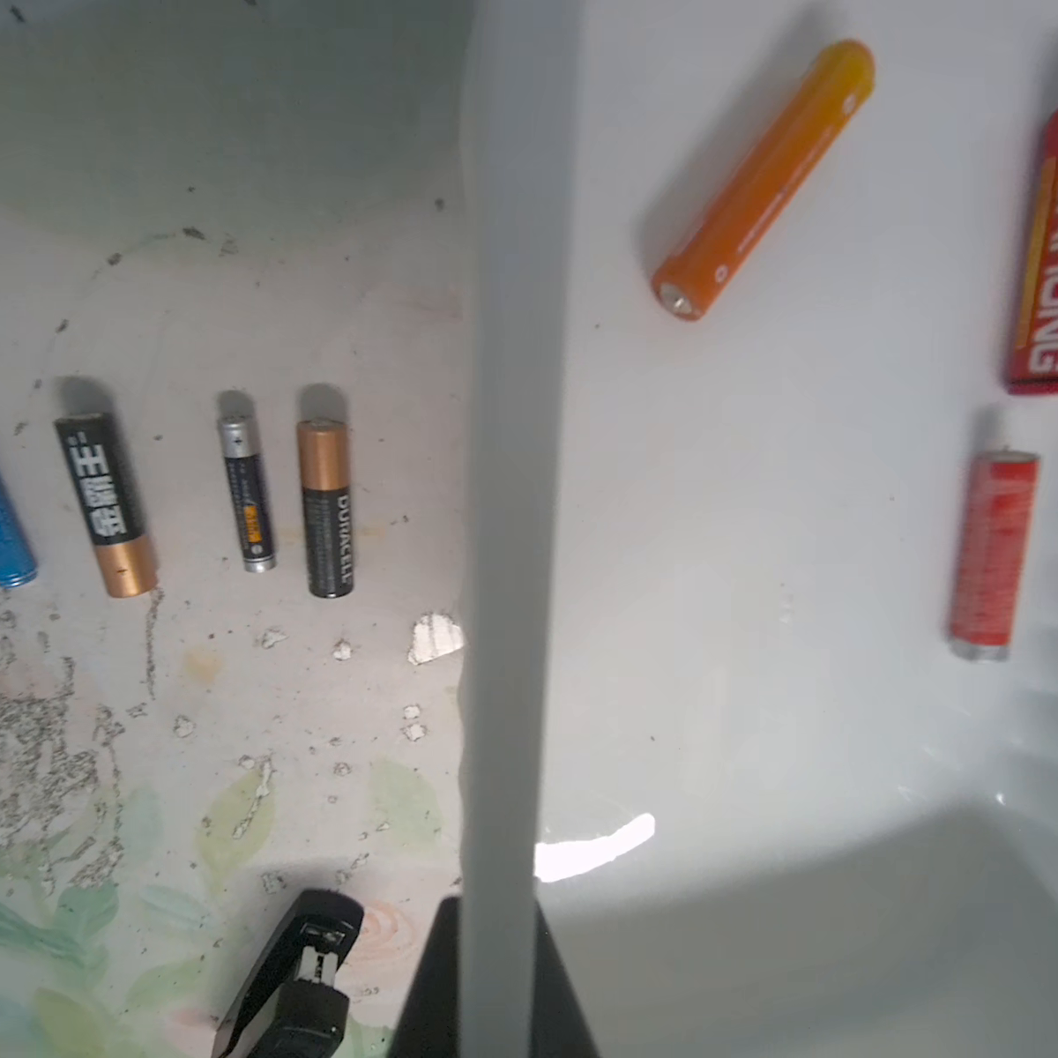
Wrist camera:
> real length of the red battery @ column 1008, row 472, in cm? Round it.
Somewhere around 5 cm.
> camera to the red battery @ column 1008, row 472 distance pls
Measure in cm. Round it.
That's 15 cm.
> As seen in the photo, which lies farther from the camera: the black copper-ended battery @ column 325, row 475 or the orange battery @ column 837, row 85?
The black copper-ended battery sits farther back.
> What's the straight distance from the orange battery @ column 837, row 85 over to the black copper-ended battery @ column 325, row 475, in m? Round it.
Best guess: 0.14 m.
